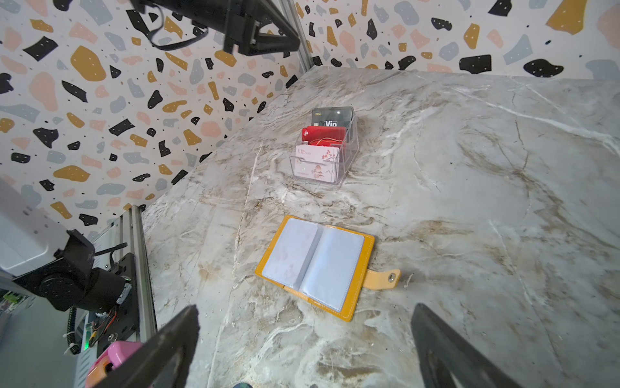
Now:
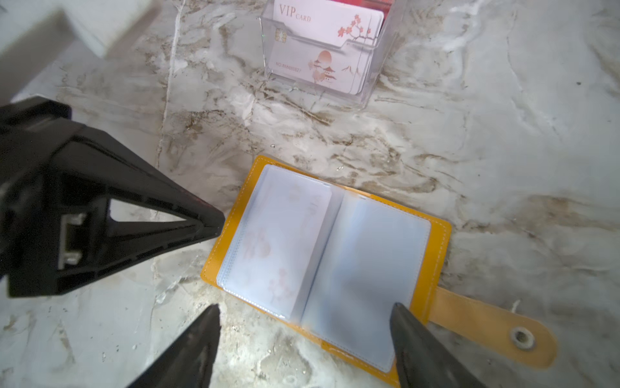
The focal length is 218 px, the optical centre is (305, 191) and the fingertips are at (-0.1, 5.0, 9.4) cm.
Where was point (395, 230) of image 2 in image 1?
[347, 241]
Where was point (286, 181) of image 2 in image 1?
[297, 224]
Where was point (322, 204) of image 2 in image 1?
[312, 233]
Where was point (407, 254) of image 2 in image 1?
[351, 252]
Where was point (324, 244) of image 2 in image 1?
[313, 251]
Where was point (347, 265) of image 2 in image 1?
[323, 260]
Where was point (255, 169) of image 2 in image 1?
[284, 221]
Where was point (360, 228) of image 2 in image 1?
[330, 242]
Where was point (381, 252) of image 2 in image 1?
[339, 253]
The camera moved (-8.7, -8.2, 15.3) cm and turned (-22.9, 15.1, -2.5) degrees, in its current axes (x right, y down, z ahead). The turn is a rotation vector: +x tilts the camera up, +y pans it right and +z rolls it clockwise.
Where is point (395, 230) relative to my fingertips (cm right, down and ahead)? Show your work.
Same point in image 1: (347, 241)
Lens distortion: small
Without the rotation = (347, 241) rotated by (22.9, -15.1, 2.5) degrees = (288, 153)
Parallax in x = 288 - 395 = -107 px
Pixels from centre = 288 - 305 = -17 px
Depth = (focal length * move right - pixels from centre * move ahead) / parallax = (218 * (-8.7) - (-17) * 15.3) / (-107) = (-1896.6 - (-260.1)) / (-107) = -1636.5 / (-107) = 15.3 cm
Right of the camera: about 6.3 cm
Down from the camera: about 2.5 cm
From the fingertips = (right, down, depth) - fingertips = (6.3, 2.5, 15.3) - (-0.1, 5.0, 9.4) = (6.4, -2.5, 5.9) cm
Between the fingers? no
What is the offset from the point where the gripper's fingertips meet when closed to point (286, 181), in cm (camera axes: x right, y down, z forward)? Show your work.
Same point in image 1: (297, 224)
Lens distortion: small
Without the rotation = (297, 224) rotated by (22.9, -15.1, 2.5) degrees = (236, 133)
Parallax in x = 236 - 286 = -50 px
Pixels from centre = 236 - 305 = -69 px
Depth = (focal length * move right - pixels from centre * move ahead) / parallax = (218 * (-8.7) - (-69) * 15.3) / (-50) = (-1896.6 - (-1055.7)) / (-50) = -840.9 / (-50) = 16.8 cm
Right of the camera = (x - centre x) * depth / focal length = (286 - 305) * 16.8 / 218 = -1.5 cm
Down from the camera = (y - centre y) * depth / focal length = (181 - 191) * 16.8 / 218 = -0.8 cm
From the fingertips = (right, down, depth) - fingertips = (-1.5, -0.8, 16.8) - (-0.1, 5.0, 9.4) = (-1.4, -5.8, 7.4) cm
Between the fingers? no
